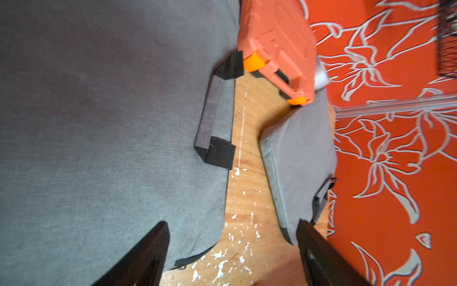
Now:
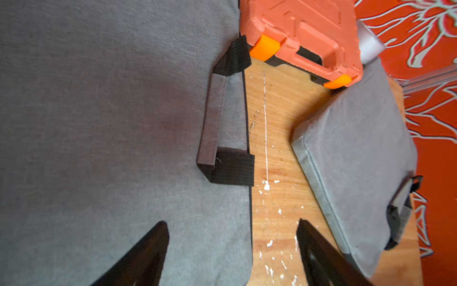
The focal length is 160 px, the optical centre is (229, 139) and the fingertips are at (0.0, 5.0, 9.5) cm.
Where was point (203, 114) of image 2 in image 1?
[202, 107]
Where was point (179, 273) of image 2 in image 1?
[173, 229]
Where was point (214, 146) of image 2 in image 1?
[209, 135]
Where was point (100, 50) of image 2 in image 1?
[129, 34]
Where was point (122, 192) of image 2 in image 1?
[137, 160]
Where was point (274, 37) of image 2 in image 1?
[262, 56]
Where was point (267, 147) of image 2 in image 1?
[242, 141]
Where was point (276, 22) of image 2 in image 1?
[265, 46]
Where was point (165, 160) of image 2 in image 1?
[171, 139]
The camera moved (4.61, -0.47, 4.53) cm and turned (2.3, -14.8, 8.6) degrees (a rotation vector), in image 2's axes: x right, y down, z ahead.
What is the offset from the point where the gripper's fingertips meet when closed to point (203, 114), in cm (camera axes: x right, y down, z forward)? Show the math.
Same point in image 1: (202, 107)
Lens distortion: small
With the camera's turn undone = (202, 107) rotated by (-2.3, 14.8, -8.6) degrees = (240, 115)
Shift in x = 240 - 203 = 37 px
Pixels from centre = 240 - 229 = 11 px
Depth = (focal length · move right - pixels from centre · move ahead) / shift = (160 · 4.61 - 11 · 4.53) / 37 = (737.6 - 49.83) / 37 = 687.77 / 37 = 18.6 cm
Right of the camera ≈ -3.0 cm
Down from the camera ≈ -2.7 cm
From the fingertips = (right, down, depth) - fingertips = (-3.0, -2.7, 18.6) - (0.0, 5.0, 9.5) = (-3.0, -7.7, 9.1) cm
Between the fingers? no
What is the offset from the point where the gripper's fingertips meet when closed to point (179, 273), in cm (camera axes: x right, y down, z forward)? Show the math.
Same point in image 1: (173, 229)
Lens distortion: small
With the camera's turn undone = (173, 229) rotated by (-2.3, 14.8, -8.6) degrees = (229, 238)
Shift in x = 229 - 179 = 50 px
Pixels from centre = 229 - 229 = 0 px
Depth = (focal length · move right - pixels from centre · move ahead) / shift = (160 · 4.61 - 0 · 4.53) / 50 = (737.6 - 0) / 50 = 737.6 / 50 = 14.8 cm
Right of the camera ≈ -4.7 cm
Down from the camera ≈ 11.6 cm
From the fingertips = (right, down, depth) - fingertips = (-4.7, 11.6, 14.8) - (0.0, 5.0, 9.5) = (-4.7, 6.6, 5.3) cm
Between the fingers? no
